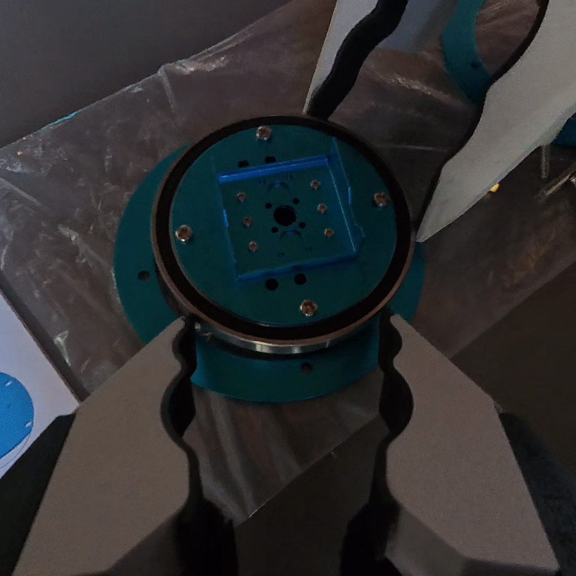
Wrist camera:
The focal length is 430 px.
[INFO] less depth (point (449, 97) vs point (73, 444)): point (73, 444)
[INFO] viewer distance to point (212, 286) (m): 0.146
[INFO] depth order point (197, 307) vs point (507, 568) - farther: point (197, 307)
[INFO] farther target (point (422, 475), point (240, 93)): point (240, 93)
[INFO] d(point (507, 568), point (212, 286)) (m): 0.114
